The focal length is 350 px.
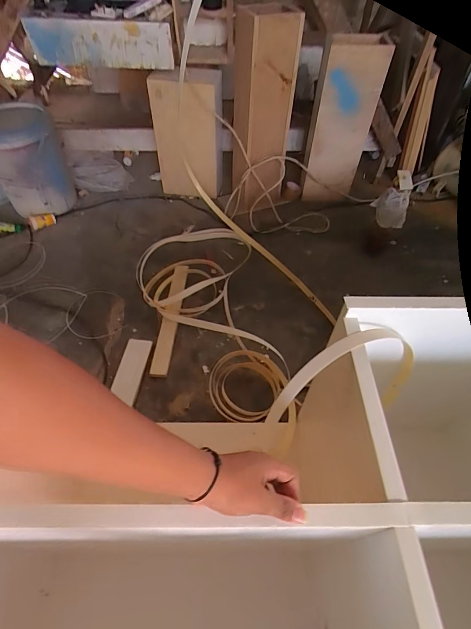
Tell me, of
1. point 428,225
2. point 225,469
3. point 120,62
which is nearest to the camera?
point 225,469

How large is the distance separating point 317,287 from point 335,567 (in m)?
1.019

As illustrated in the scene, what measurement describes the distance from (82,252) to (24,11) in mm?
830

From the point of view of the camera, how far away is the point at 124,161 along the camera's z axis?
1.897 meters

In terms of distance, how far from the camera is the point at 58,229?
154.9 cm

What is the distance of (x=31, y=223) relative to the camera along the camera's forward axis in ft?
4.783

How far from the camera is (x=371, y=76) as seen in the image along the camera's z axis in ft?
4.227

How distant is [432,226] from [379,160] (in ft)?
1.564

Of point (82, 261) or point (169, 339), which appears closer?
point (169, 339)

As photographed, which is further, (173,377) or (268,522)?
(173,377)

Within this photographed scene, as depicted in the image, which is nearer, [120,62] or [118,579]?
[118,579]

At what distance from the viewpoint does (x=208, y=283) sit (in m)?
1.239

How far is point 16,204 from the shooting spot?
5.033 feet

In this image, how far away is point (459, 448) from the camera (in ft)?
2.972

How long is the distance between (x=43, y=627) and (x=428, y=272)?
1.587 metres

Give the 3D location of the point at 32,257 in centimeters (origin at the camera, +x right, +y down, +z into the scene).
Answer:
(-85.7, -24.1, 146.5)

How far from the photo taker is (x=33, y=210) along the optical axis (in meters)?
1.545

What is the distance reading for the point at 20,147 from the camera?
134.3 cm

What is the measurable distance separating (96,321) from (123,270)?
217 mm

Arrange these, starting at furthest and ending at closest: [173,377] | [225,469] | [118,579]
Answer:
[173,377] → [118,579] → [225,469]

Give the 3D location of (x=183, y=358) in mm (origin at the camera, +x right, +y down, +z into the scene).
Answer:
(-169, 143, 1139)

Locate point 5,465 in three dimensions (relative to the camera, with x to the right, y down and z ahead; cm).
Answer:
(-15.5, 10.1, 23.3)

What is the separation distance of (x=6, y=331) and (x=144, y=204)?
1605 mm
